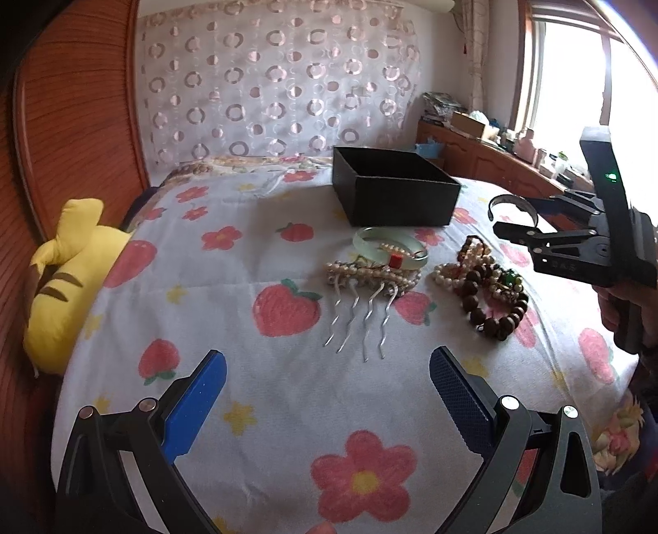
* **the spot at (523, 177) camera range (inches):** 41.7
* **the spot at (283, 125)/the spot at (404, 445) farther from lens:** spot at (283, 125)
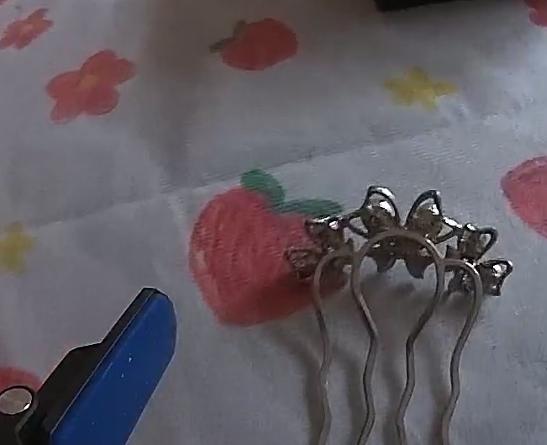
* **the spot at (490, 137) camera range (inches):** 6.7
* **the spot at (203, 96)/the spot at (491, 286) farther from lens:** spot at (203, 96)
